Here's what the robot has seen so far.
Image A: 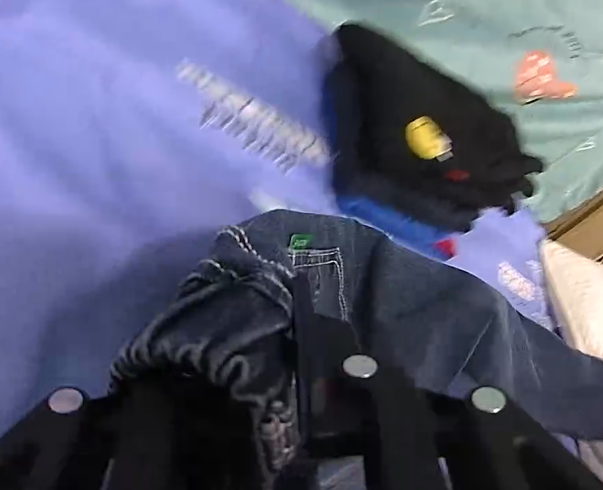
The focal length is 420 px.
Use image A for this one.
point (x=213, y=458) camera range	8.1 cm
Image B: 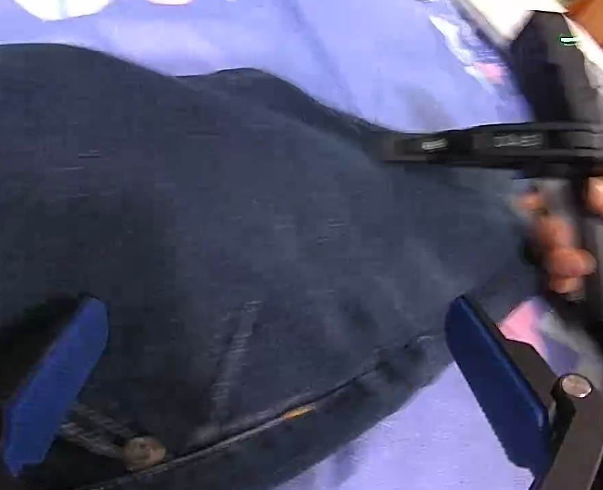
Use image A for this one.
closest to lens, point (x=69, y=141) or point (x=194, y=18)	point (x=69, y=141)
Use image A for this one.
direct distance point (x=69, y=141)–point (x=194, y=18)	20.5 cm
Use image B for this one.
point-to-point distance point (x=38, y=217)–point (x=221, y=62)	17.9 cm
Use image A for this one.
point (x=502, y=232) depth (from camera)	75.3 cm
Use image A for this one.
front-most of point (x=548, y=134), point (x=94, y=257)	point (x=94, y=257)
